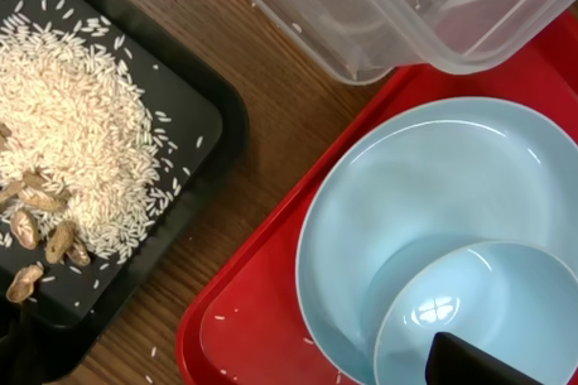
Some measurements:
Prompt: Looking down the gripper's axis, how far ahead of the tips is the brown food scrap at pixel 61,240? Use centimeters. Roughly is fine. Return JSON.
Response: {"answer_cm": 13}

Prompt: How far in the gripper's pointing direction does the light blue plate at pixel 467,169 lie beyond the fingertips? Use centimeters. Roughly is fine. Return JSON.
Response: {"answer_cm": 16}

Prompt: Distance of the light blue bowl at pixel 499,294 from the gripper fingertips? Use centimeters. Roughly is fine. Return JSON.
Response: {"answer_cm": 24}

Prompt: Sighting down the gripper, is the brown food scrap at pixel 61,240 within 5 cm of that line? Return JSON.
Response: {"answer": false}

Prompt: Does the light blue plate at pixel 467,169 sit on the left-hand side of the gripper in this picture? Return JSON.
Response: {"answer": false}

